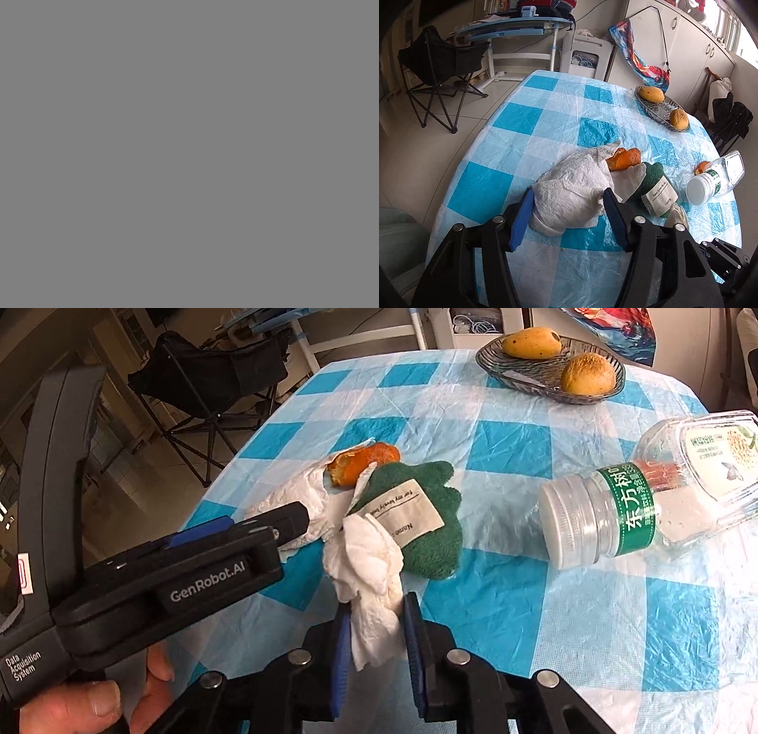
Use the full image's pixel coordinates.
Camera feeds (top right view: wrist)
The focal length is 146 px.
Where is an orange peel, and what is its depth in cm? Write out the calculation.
Position in the image: (625, 160)
Opposite edges: (620, 147), (627, 168)
Size in the image = √((627 - 620)² + (168 - 147)²) = 22 px
Real size ≈ 2.3 cm
Depth = focal length × real size / size in the image = 146 × 2.3 / 22 = 15.3 cm
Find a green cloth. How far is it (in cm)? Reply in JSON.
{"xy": [651, 180], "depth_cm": 12.4}
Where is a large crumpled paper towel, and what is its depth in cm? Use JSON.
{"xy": [570, 189], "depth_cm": 11.5}
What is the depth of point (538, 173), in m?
0.139
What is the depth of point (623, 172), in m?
0.144
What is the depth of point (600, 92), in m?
0.261
